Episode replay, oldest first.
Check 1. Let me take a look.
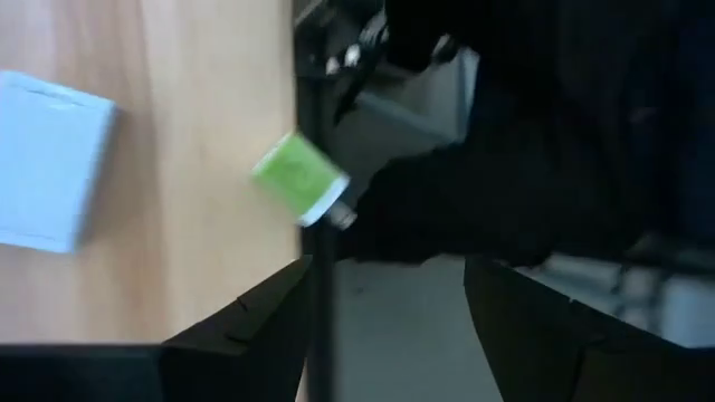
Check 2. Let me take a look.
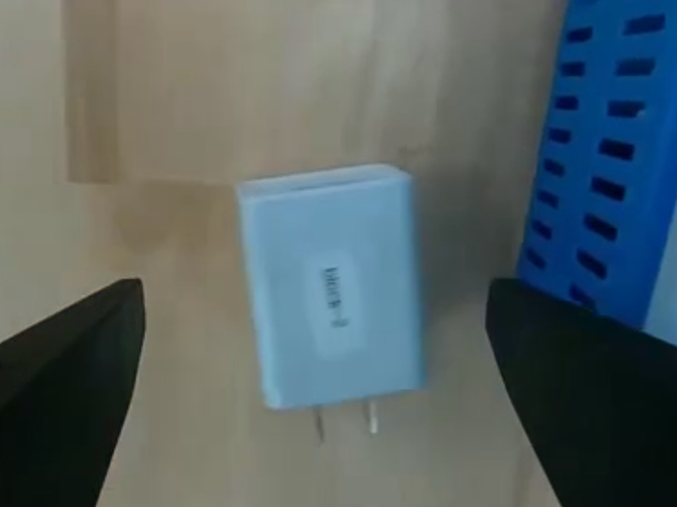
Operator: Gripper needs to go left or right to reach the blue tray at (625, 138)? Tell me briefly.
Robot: Hmm, right.
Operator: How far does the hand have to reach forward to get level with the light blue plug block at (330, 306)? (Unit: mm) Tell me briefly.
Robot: I'd say 10 mm.
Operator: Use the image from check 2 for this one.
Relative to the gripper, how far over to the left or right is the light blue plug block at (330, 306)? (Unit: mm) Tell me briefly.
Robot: It comes to 3 mm to the right.
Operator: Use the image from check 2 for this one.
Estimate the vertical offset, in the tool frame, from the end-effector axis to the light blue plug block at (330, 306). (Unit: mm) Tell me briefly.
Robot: 8 mm down in the tool frame.
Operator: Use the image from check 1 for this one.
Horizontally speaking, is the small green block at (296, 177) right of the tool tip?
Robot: no
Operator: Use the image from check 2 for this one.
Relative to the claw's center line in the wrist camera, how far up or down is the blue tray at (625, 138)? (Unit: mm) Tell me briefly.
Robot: I'd say 32 mm up.
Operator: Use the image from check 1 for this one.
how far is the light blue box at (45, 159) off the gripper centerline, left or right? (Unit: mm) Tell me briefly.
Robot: 124 mm to the left.
